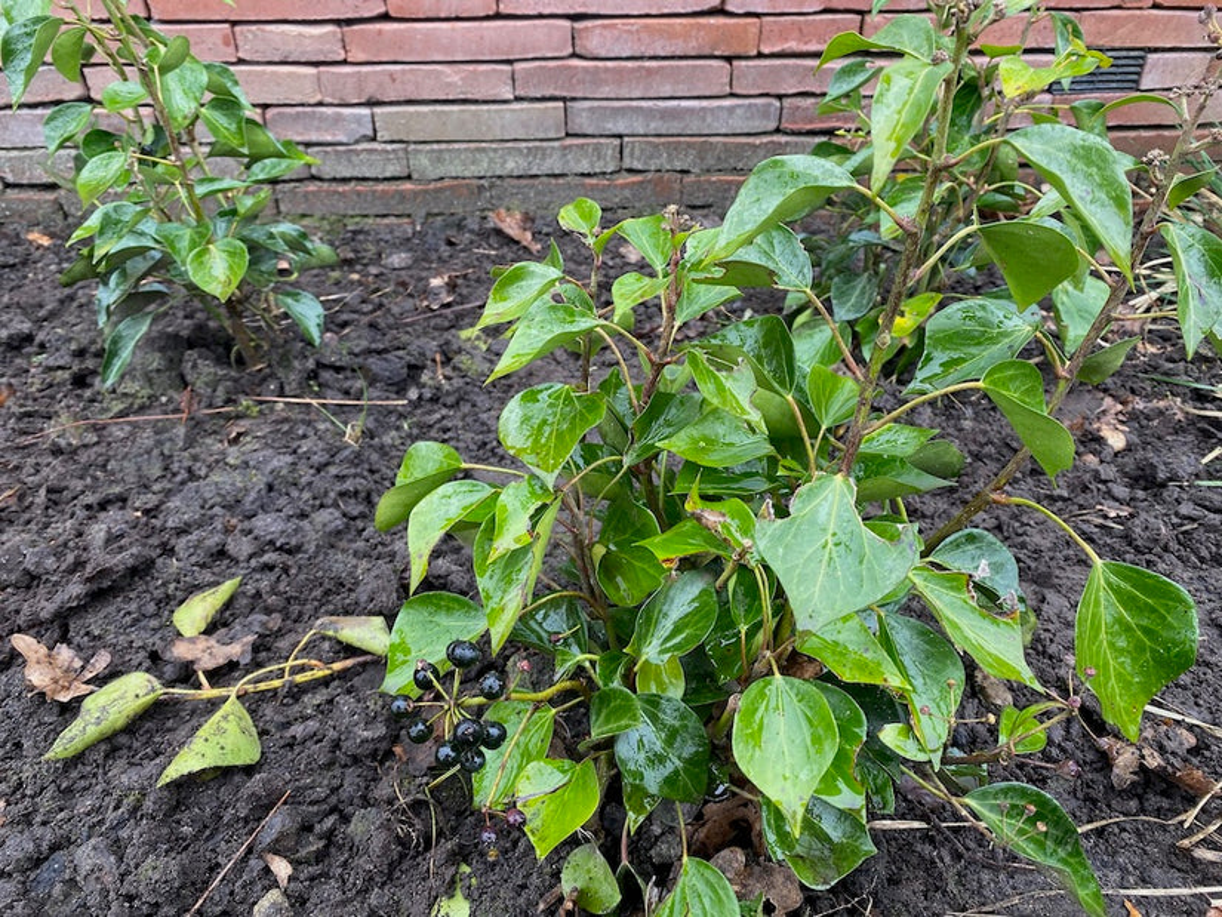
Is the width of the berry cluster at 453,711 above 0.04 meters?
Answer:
yes
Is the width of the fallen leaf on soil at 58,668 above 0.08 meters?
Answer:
no
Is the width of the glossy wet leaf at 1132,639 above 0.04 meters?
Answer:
yes
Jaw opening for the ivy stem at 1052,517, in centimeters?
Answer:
0.3 centimeters
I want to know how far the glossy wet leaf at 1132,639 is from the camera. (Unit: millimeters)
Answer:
485 millimeters
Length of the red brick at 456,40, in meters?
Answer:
0.204 meters
